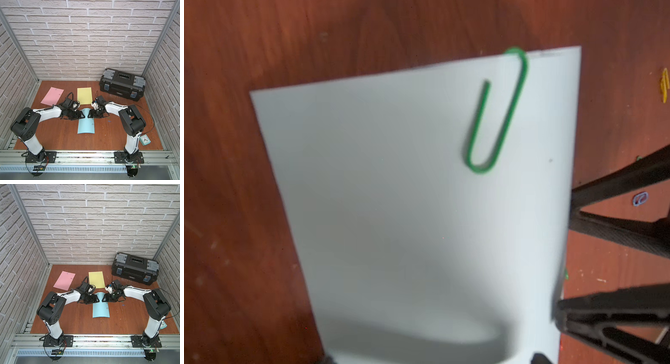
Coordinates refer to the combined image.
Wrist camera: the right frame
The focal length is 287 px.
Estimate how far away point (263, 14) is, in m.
0.068
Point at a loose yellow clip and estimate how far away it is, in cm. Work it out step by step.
Pixel: (665, 84)
Edges: (663, 69), (666, 102)
Apparent size = √((666 - 663)² + (102 - 69)²) = 33 px
Real size ≈ 2.5 cm
Distance from the camera = focal length × real size / apparent size = 287 × 2.5 / 33 = 21.7 cm
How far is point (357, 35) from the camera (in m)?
0.081
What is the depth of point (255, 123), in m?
0.071
